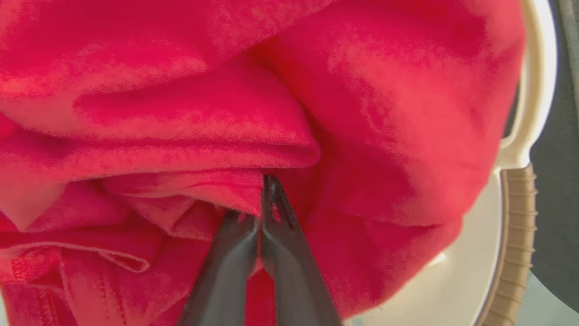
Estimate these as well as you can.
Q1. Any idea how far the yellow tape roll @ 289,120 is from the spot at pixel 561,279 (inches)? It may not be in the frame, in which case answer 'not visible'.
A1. not visible

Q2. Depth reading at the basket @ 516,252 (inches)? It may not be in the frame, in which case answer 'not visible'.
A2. Close to 5.4 inches.

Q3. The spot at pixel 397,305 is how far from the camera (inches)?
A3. Estimated at 6.0 inches.

